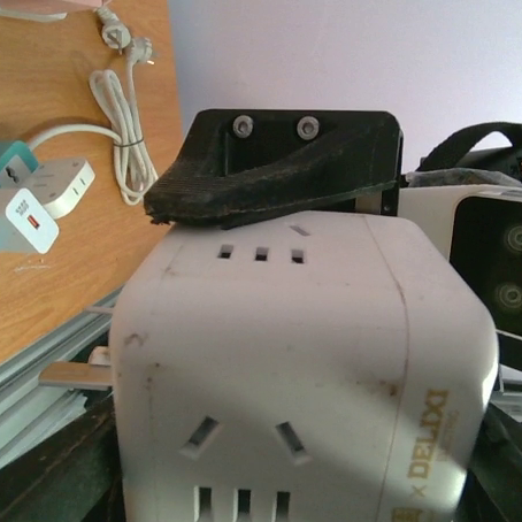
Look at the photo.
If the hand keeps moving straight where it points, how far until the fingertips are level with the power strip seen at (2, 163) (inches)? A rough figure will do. Approximately 11 in.
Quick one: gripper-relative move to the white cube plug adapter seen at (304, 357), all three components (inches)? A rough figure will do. Looks like 0 in right, 1 in up and 1 in back.
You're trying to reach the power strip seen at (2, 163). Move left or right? Pretty sure it's left.
